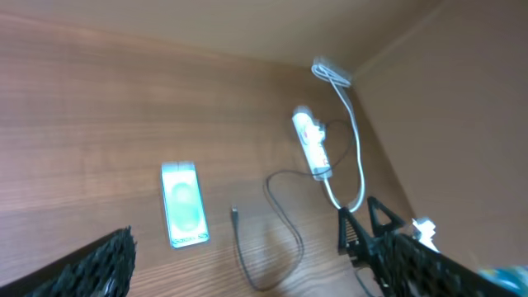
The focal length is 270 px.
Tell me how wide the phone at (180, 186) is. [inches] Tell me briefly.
Somewhere near 2.7 inches.

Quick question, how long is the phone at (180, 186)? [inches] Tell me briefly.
Best guess, 6.3 inches.

